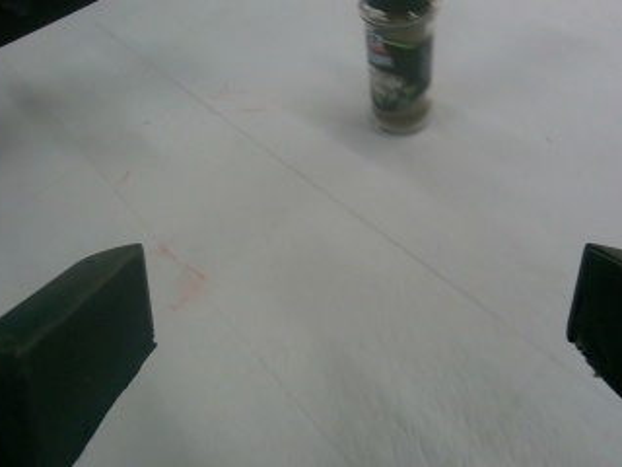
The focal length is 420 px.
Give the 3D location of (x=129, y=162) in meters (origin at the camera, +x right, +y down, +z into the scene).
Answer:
(-0.129, -0.051, 0.304)

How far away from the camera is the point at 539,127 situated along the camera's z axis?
0.256 meters

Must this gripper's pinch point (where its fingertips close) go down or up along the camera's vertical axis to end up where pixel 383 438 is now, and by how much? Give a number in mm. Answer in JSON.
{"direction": "down", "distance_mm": 79}

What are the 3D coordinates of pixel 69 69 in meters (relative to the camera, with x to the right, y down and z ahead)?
(-0.223, -0.152, 0.392)

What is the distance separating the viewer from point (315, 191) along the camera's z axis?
0.257 m

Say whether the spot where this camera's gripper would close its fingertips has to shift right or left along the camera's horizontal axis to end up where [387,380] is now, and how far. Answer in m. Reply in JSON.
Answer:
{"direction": "right", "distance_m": 0.023}

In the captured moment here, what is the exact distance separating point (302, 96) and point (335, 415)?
0.223 meters

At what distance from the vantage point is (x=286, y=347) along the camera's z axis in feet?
0.671

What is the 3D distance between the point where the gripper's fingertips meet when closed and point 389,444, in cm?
10.3

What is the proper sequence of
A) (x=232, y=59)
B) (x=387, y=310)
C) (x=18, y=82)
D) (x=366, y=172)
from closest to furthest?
(x=387, y=310) → (x=366, y=172) → (x=232, y=59) → (x=18, y=82)

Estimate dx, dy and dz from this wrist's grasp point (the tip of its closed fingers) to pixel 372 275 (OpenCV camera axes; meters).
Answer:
(0.021, 0.015, 0.106)

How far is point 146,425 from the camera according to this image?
0.641 feet

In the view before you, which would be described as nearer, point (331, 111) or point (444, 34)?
point (331, 111)

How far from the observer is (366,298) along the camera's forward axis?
21.2 centimetres

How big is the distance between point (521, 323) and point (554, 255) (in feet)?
0.139

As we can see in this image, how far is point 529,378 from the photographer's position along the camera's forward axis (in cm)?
17.8

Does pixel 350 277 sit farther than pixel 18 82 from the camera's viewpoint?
No

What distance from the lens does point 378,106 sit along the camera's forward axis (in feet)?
0.862

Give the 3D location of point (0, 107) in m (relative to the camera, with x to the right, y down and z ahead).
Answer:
(-0.271, -0.110, 0.373)

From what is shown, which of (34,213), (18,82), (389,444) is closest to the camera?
(389,444)

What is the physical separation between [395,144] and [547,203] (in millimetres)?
95

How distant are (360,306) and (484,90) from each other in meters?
0.178

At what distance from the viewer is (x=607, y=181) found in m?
0.226

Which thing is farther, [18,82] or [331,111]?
[18,82]

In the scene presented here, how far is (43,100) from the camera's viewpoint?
1.213 feet

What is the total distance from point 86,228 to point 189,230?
7.2 cm
